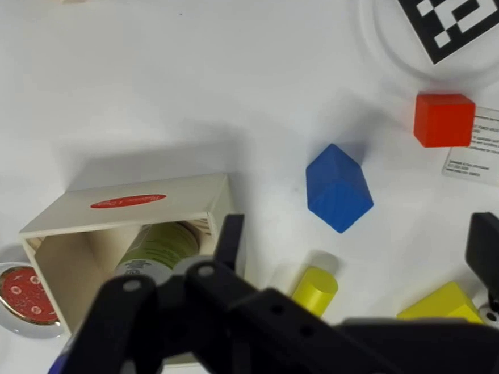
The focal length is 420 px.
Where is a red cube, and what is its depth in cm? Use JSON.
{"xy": [443, 119], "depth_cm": 26.3}
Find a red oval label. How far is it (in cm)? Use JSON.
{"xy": [128, 201], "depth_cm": 29.7}
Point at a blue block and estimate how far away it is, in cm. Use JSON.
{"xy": [339, 189], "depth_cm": 25.6}
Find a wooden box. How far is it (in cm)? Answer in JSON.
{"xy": [197, 206], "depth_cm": 27.5}
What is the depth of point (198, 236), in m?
0.34
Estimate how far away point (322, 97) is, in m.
0.29
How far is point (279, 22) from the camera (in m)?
0.27
